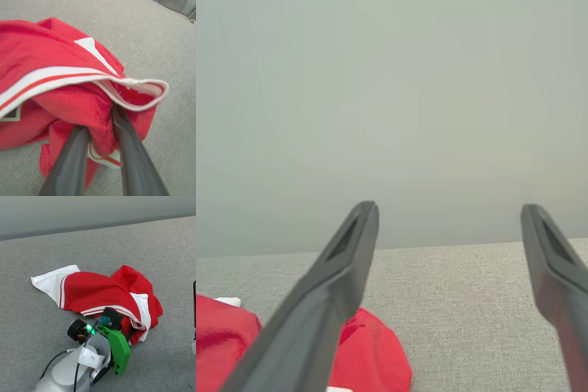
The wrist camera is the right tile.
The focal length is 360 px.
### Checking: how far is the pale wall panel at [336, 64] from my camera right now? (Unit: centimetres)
59.5 cm

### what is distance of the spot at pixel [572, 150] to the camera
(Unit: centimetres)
56.9 cm

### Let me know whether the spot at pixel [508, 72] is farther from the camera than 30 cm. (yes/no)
Yes

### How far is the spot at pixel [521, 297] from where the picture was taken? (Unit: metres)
0.349 m

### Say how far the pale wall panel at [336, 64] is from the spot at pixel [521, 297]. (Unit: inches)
18.1 in

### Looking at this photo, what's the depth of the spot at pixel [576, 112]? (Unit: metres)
0.543 m

